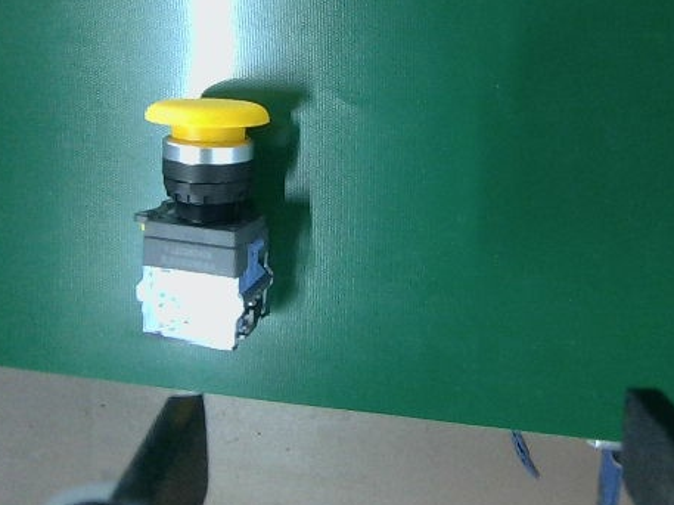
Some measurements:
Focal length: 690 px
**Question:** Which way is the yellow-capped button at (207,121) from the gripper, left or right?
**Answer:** left

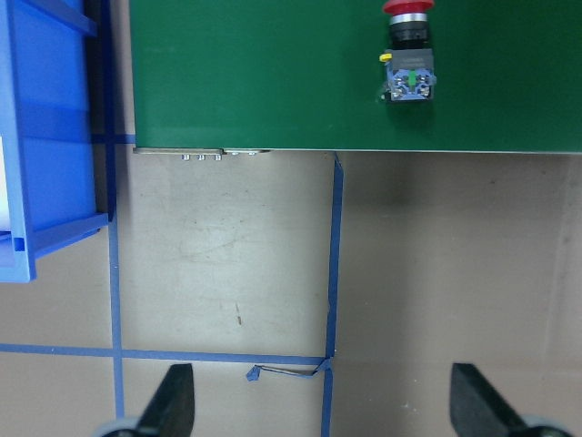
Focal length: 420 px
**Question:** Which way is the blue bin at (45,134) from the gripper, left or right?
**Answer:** left

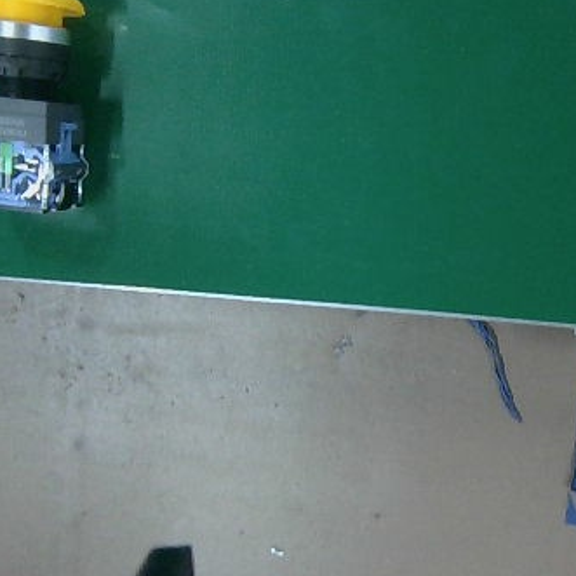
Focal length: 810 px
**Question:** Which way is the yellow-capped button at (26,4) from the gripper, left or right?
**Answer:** left

